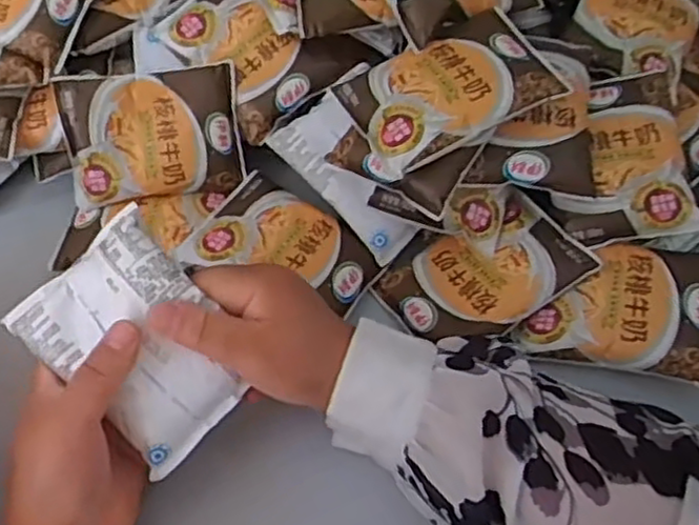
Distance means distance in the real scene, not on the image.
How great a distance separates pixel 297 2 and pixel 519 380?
327 mm

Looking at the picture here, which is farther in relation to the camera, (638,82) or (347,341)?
(638,82)

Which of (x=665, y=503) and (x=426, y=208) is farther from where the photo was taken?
(x=426, y=208)

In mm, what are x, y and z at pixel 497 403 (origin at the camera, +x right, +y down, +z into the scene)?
(79, 75, 406)

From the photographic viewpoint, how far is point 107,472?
40.0 cm

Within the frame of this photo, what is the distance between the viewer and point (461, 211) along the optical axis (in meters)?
0.517

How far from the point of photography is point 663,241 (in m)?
0.540

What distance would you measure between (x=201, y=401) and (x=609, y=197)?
0.982 ft

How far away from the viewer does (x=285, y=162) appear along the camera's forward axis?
56.7 cm

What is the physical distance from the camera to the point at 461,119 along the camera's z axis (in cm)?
48.1

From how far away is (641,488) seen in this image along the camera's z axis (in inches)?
15.14

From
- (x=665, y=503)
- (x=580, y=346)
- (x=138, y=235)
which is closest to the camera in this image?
(x=665, y=503)

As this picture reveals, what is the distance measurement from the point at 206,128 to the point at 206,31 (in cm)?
8.1

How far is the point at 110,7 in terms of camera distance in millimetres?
590

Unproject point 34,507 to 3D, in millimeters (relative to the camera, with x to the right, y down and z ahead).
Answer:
(-156, 122, 376)

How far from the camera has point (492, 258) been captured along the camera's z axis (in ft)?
1.715

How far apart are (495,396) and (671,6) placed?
14.34 inches

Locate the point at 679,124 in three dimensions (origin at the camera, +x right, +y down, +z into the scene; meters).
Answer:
(0.234, -0.098, 0.538)

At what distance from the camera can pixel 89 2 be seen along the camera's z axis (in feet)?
1.884

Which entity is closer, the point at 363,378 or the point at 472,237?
the point at 363,378

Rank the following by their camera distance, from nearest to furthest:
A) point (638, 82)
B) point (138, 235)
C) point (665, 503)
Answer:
1. point (665, 503)
2. point (138, 235)
3. point (638, 82)

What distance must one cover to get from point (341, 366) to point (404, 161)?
5.50 inches

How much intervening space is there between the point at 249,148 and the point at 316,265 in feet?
0.374
